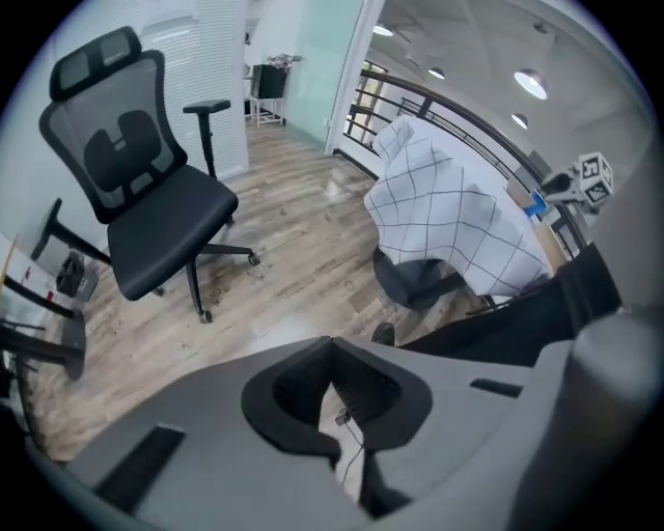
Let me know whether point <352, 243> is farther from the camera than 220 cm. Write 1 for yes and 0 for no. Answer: 0
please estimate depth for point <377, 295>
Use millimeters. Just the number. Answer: 872
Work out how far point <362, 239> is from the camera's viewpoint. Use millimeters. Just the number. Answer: 1055
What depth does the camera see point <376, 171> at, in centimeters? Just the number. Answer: 146.3
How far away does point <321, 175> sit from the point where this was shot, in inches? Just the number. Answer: 52.5
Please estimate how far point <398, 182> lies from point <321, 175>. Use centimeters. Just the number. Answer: 118.3
